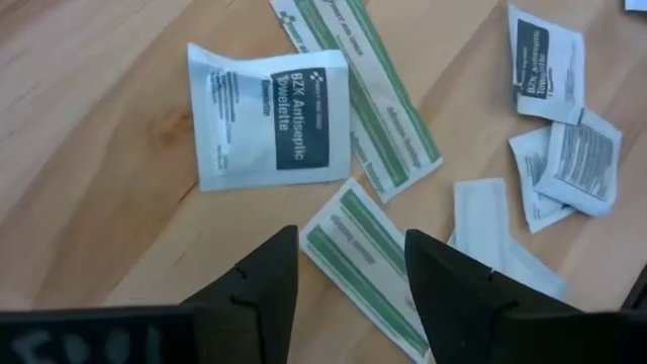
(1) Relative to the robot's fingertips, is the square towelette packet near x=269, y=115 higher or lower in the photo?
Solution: higher
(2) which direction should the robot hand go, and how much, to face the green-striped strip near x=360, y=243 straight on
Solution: 0.4 cm right / 1.3 cm down
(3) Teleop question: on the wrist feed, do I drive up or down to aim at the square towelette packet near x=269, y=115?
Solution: up
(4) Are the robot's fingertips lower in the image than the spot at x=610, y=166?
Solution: yes
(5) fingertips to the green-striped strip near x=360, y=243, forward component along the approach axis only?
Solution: ~2.2 cm
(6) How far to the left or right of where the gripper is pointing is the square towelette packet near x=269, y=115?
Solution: 3.0 cm left
